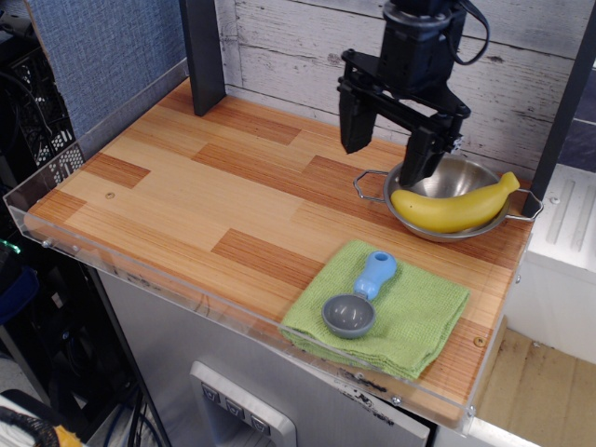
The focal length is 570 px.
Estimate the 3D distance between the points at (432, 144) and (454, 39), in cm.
6.8
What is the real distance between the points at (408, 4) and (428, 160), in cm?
10.7
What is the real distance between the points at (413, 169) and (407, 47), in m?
0.077
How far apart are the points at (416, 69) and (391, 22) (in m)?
0.033
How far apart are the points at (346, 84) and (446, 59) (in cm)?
6.7
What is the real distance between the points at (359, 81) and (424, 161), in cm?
7.3
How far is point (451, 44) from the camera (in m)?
0.357
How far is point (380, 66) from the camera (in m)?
0.361
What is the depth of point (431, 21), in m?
0.326
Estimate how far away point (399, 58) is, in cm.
34.7
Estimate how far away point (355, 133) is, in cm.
41.1
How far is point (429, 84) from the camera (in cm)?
36.5
